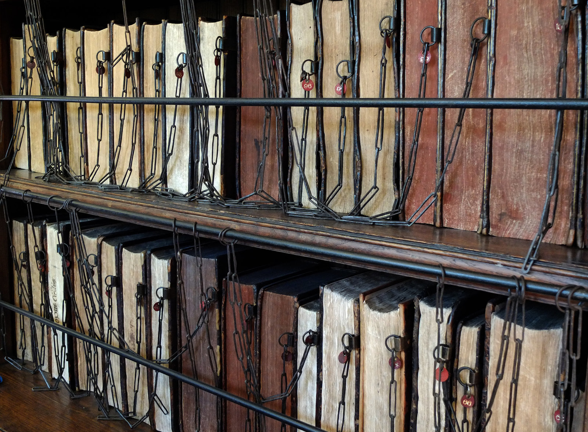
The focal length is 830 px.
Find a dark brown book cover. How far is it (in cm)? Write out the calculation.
Pixel: (257, 116)
Opposite edges: (252, 17), (261, 197)
Span in pixels = √((261 − 252)² + (197 − 17)²) = 180 px
True span ≈ 36.5 cm
Depth = focal length × true span / span in pixels = 830 × 36.5 / 180 = 168.3 cm
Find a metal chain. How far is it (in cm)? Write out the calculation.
Pixel: (459, 120)
Opposite edges: (415, 221), (486, 18)
Span in pixels = √((486 − 415)² + (221 − 18)²) = 215 px
True span ≈ 35.9 cm
Depth = focal length × true span / span in pixels = 830 × 35.9 / 215 = 138.6 cm
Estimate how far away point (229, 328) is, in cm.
171.6
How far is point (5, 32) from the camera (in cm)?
225.4
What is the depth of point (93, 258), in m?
1.979
